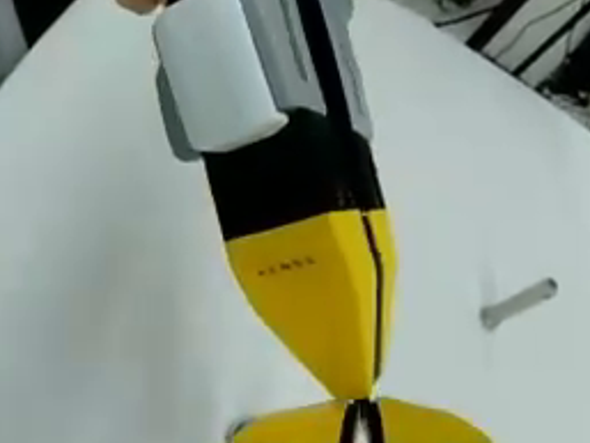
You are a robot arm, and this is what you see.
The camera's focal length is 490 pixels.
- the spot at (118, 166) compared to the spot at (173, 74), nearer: the spot at (173, 74)
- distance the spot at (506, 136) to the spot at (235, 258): 17.0 inches
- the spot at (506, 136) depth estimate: 18.0 inches
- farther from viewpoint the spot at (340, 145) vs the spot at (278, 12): the spot at (340, 145)
